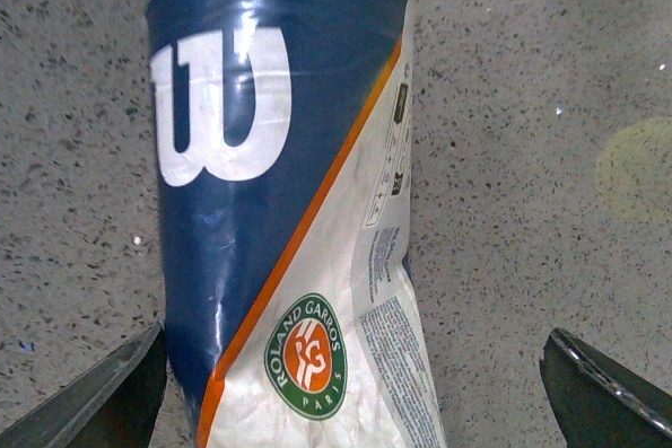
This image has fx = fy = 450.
To bring the tool in line with the can, nudge it left.
The gripper's remaining advance to be level with the can is 1 centimetre.
